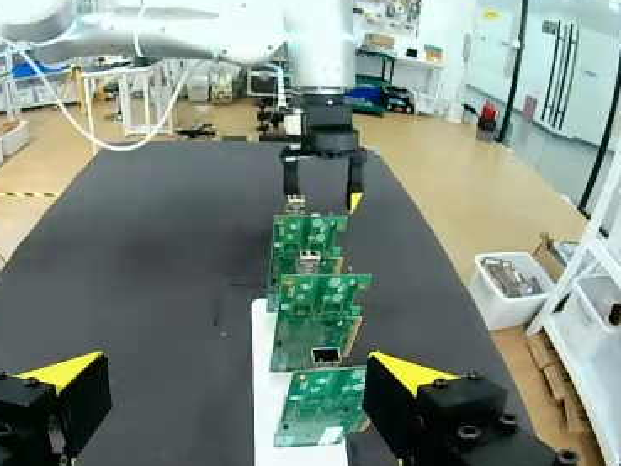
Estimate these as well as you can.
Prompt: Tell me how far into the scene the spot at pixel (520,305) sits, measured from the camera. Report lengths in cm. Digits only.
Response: 132.6

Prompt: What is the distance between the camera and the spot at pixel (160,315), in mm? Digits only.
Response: 369

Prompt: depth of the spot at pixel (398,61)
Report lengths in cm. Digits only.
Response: 389.4

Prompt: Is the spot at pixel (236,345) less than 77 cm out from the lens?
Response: yes

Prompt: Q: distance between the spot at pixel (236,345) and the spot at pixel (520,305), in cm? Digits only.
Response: 140.6

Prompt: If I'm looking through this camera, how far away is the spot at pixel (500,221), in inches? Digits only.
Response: 88.8

